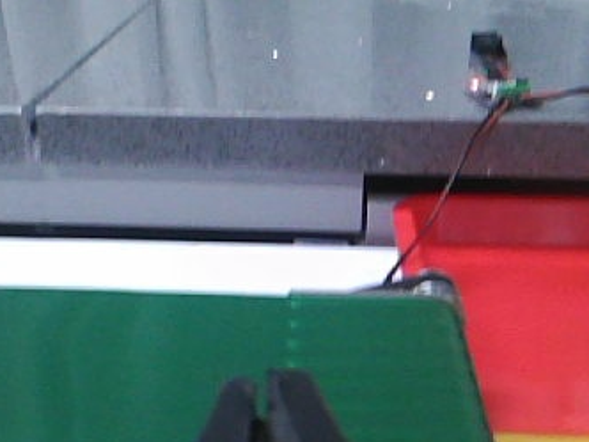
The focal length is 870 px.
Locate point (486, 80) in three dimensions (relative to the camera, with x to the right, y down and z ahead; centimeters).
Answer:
(12.9, -9.4, 59.4)

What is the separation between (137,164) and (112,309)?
20.8 centimetres

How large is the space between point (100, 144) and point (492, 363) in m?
0.284

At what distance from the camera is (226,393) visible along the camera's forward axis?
10.7 centimetres

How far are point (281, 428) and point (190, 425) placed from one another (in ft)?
0.738

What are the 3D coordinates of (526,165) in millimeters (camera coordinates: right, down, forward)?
(147, -35, 564)

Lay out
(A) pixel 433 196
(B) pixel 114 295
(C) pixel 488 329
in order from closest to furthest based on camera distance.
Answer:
(B) pixel 114 295 < (C) pixel 488 329 < (A) pixel 433 196

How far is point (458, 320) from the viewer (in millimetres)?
385

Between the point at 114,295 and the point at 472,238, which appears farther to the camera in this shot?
the point at 472,238

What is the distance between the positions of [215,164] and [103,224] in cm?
10.0

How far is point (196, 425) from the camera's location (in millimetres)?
315

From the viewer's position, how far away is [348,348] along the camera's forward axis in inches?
14.18

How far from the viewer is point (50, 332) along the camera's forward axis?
1.210ft

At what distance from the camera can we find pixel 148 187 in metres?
0.598

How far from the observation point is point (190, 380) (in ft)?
1.112

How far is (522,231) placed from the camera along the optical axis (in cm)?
59.0

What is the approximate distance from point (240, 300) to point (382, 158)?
20.7cm

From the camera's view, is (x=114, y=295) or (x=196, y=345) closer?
(x=196, y=345)

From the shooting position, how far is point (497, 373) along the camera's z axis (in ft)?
1.530

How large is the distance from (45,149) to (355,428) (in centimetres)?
34.5

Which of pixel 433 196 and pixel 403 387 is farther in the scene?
pixel 433 196

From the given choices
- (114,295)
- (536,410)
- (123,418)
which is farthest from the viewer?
(536,410)

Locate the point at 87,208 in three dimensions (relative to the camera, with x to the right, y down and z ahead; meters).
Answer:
(-0.145, -0.009, 0.607)
